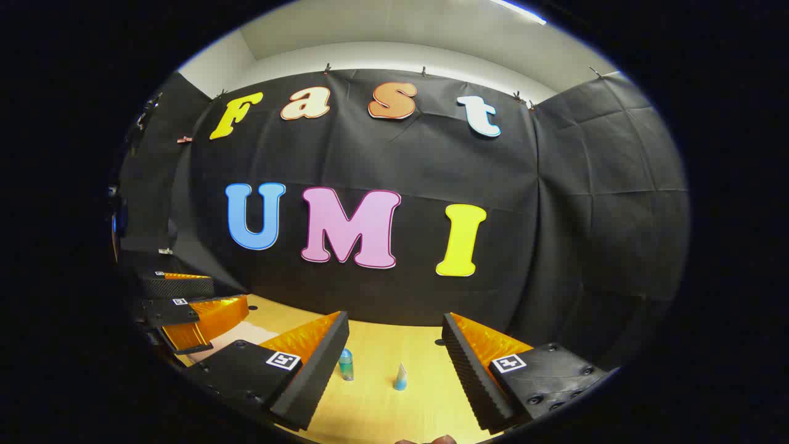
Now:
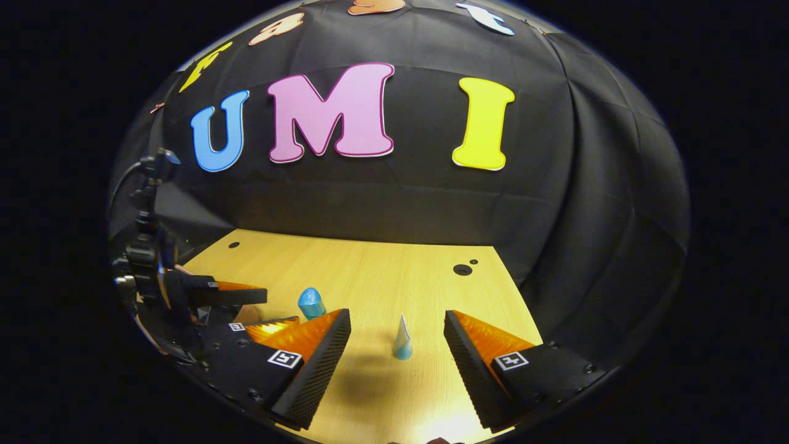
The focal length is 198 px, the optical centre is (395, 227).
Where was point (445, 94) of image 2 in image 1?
[435, 219]
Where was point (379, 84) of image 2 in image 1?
[389, 213]
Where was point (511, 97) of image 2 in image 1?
[484, 216]
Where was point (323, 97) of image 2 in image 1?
[348, 217]
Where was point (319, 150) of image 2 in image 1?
[342, 259]
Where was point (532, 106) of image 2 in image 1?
[500, 217]
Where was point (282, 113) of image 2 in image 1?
[314, 222]
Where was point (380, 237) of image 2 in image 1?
[379, 320]
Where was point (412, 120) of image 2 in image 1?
[409, 242]
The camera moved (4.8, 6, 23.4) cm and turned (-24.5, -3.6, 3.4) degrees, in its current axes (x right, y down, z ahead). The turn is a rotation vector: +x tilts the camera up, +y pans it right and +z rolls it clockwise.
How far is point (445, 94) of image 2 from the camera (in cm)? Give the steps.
Match in image 1: (435, 219)
Lens distortion: too large to triangulate
Depth: about 37.5 cm
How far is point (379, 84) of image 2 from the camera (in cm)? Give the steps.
Match in image 1: (389, 213)
Lens distortion: too large to triangulate
Depth: about 36.5 cm
